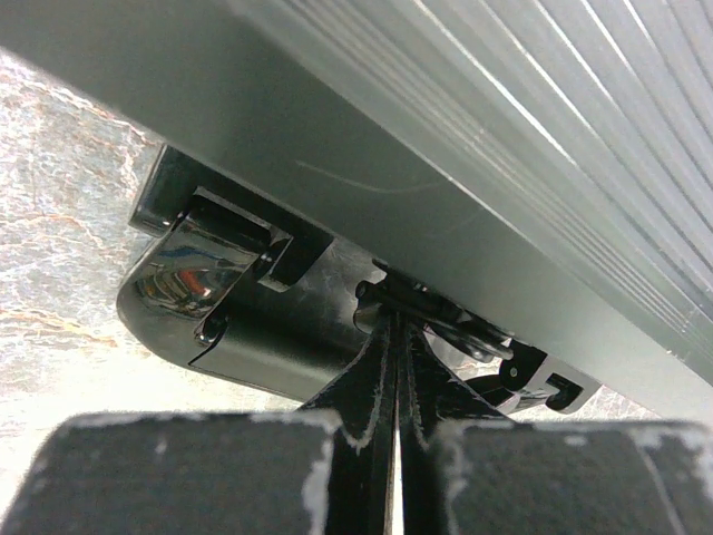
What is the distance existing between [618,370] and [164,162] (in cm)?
9.1

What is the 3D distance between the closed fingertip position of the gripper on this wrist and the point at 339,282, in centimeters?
2.3

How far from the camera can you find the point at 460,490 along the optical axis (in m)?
0.030

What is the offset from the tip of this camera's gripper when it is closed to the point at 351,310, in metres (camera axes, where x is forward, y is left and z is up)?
(0.005, 0.014, 0.006)

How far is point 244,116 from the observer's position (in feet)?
0.147

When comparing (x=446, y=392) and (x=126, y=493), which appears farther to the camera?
(x=446, y=392)

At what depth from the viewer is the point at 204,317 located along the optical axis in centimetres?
12.0

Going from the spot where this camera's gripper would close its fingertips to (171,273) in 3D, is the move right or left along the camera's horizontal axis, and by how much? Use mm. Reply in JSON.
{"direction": "left", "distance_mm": 52}

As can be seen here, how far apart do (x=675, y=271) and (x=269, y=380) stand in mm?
107

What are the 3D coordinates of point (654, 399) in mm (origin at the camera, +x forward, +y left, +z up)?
(99, -65, -29)

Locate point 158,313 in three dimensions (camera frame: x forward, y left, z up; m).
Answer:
(0.118, 0.046, -0.011)

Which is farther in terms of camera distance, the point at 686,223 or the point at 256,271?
the point at 256,271

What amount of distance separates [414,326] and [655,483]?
0.102m

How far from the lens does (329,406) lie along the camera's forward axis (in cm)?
8.2

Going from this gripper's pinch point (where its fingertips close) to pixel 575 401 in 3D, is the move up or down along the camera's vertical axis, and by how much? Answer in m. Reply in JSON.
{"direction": "down", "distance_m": 0.027}

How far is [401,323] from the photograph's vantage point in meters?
0.131

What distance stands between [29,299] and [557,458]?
13.6 centimetres

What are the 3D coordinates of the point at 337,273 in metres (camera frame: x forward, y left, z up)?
(0.150, 0.006, -0.002)

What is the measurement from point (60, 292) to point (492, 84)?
12.4cm

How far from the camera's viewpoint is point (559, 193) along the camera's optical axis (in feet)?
0.196

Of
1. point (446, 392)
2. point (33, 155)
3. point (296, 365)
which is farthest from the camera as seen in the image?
point (296, 365)

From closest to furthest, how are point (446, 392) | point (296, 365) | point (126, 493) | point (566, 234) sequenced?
point (126, 493)
point (566, 234)
point (446, 392)
point (296, 365)

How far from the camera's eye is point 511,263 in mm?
62

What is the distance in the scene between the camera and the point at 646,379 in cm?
9.2

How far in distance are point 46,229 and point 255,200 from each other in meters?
0.065

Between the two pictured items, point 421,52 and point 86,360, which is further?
point 86,360

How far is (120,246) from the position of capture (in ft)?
0.437
